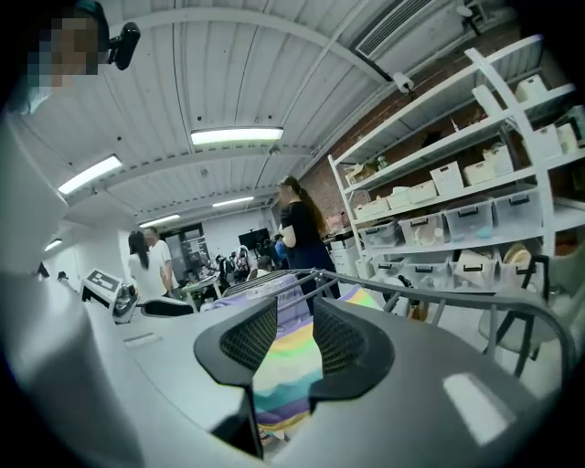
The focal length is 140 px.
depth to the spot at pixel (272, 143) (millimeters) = 2415
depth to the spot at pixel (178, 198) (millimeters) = 3034
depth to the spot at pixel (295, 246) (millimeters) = 1111
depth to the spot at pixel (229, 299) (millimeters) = 497
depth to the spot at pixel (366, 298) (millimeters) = 279
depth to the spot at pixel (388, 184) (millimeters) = 1712
